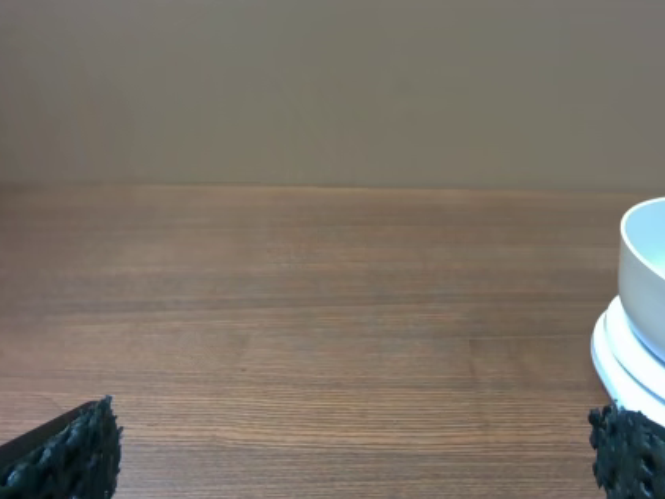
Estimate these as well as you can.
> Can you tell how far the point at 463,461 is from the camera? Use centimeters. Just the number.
28
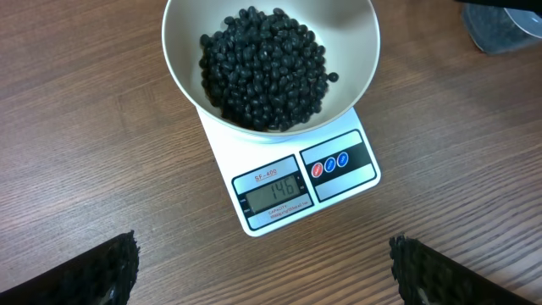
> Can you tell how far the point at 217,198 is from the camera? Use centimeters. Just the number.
28
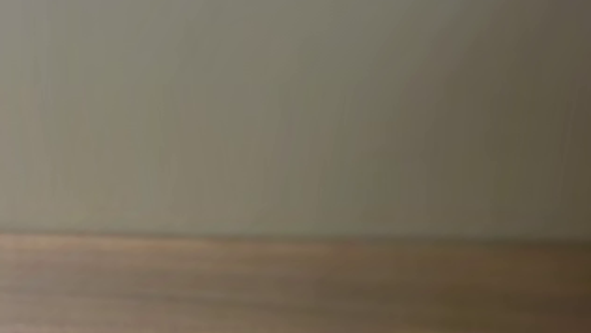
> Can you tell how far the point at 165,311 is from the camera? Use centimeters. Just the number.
56
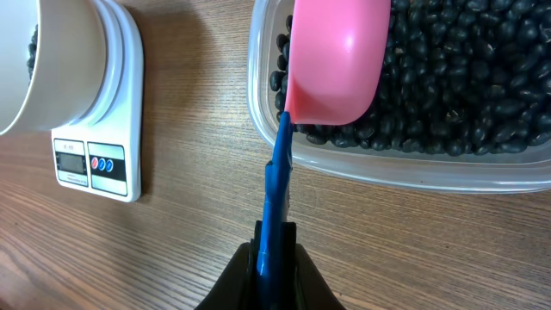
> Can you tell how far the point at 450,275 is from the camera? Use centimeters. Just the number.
17
